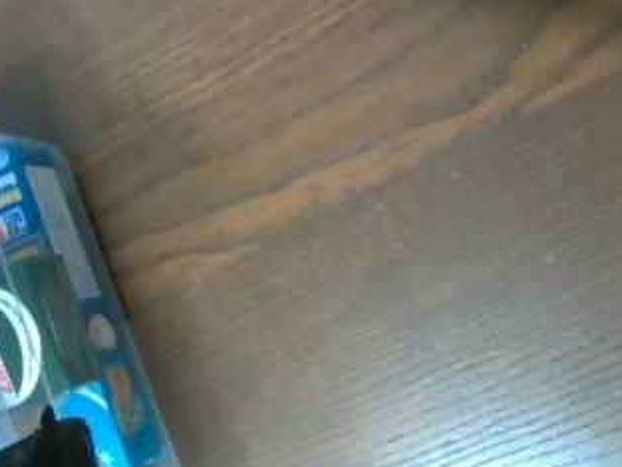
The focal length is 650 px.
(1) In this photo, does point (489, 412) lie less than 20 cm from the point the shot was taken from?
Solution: No.
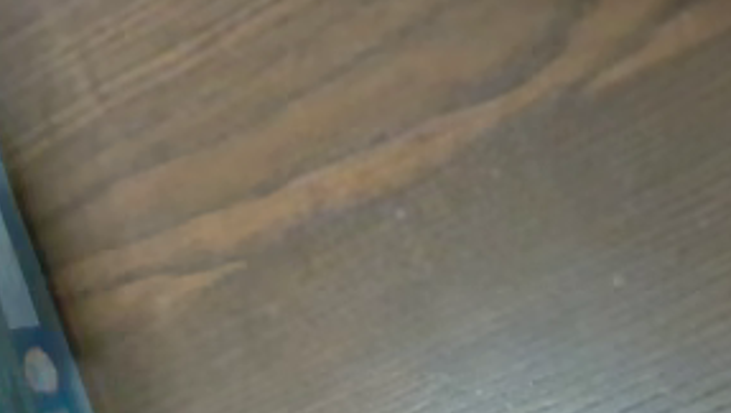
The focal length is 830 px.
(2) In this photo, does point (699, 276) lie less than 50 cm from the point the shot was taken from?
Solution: Yes.
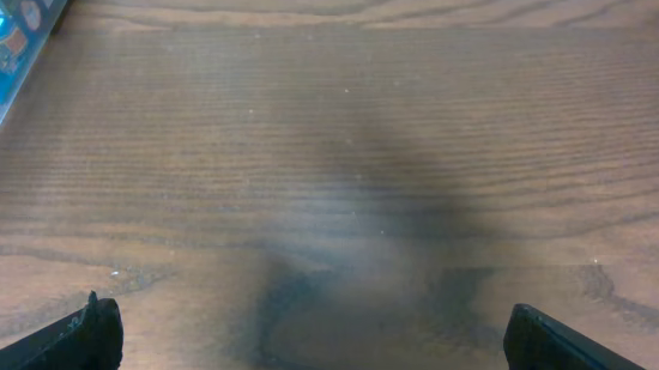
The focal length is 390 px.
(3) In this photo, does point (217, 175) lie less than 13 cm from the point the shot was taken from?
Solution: No.
